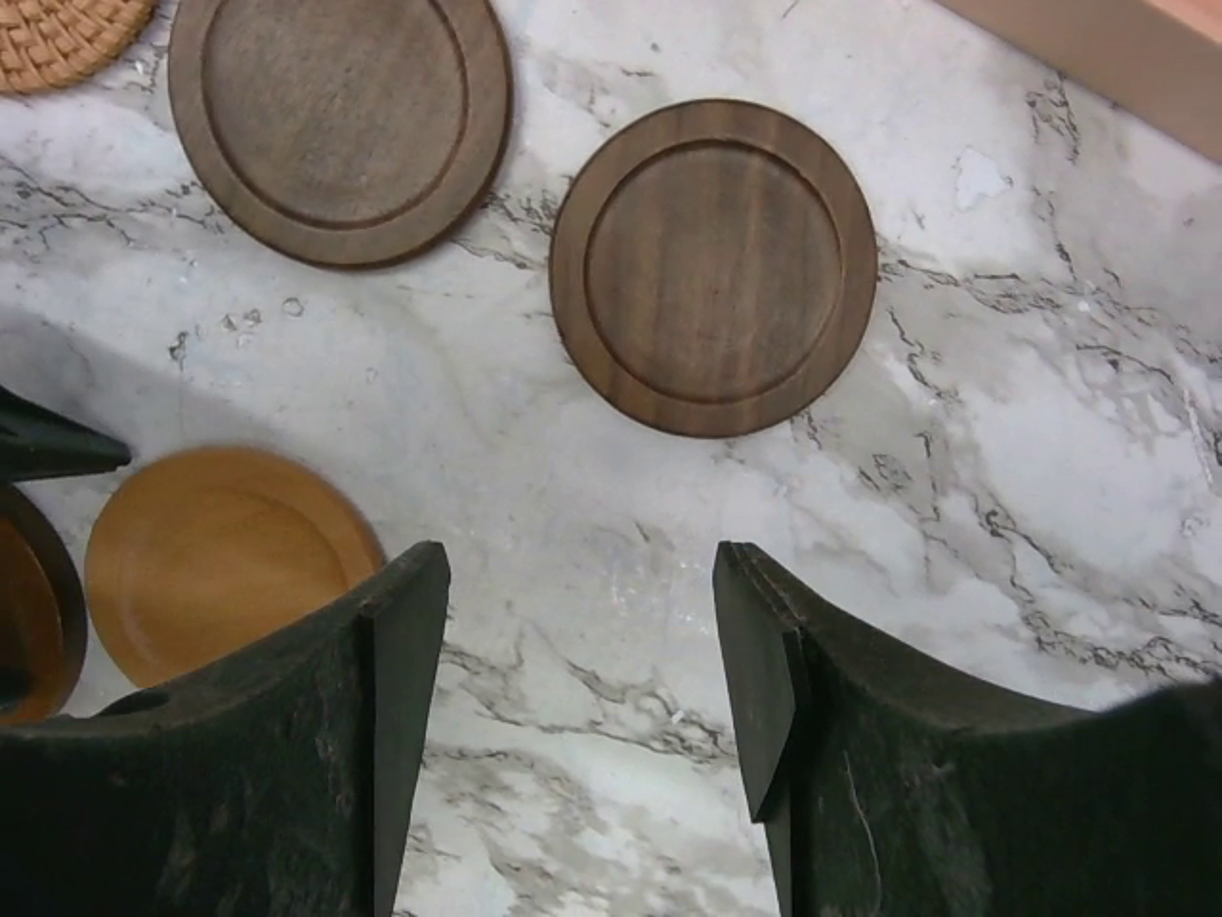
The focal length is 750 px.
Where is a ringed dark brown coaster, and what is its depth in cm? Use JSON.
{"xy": [715, 253], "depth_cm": 20.3}
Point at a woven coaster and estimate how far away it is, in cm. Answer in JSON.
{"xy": [58, 42], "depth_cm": 19.3}
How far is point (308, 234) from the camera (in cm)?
20.1
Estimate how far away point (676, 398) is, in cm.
21.1
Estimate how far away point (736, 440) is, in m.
0.22
